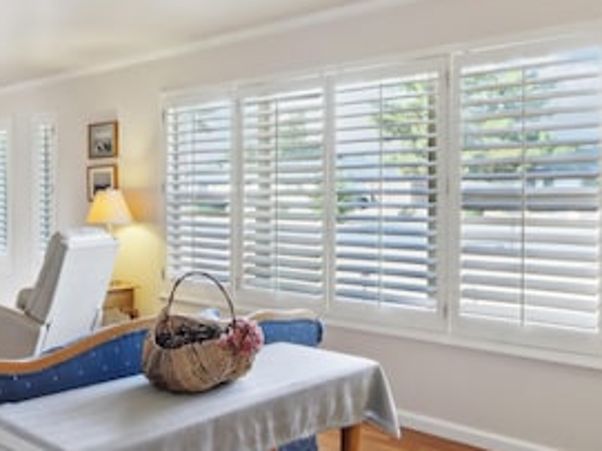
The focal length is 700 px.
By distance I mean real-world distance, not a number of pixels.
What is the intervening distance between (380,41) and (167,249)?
2207 millimetres

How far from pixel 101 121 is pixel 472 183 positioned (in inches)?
128

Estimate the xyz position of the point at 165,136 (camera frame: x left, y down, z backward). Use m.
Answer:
(1.03, -0.67, -5.20)

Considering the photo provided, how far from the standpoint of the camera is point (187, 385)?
2.02m

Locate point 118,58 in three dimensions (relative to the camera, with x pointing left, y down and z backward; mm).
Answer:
(1460, -1340, -5414)

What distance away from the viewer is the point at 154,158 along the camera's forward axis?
17.5 ft

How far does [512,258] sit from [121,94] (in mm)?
3307

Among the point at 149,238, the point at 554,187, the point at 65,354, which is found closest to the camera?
the point at 65,354

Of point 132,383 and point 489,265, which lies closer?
point 132,383

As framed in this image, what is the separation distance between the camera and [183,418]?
184 centimetres

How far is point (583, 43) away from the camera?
11.5 ft

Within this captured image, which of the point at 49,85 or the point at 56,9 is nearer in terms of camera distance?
the point at 56,9

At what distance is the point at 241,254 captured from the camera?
4784mm

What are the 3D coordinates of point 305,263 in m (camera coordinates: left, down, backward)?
(0.00, 0.23, -4.47)

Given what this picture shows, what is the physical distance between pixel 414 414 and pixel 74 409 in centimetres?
263

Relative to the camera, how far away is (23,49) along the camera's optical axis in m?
4.96

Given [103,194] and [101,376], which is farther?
[103,194]

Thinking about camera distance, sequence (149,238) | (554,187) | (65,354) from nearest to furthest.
(65,354) → (554,187) → (149,238)

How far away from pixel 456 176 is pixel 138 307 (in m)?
2.75

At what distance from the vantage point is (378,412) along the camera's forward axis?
98.7 inches

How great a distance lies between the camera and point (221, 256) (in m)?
4.93

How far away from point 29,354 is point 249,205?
1.89 meters

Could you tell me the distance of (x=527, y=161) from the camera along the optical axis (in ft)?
11.9
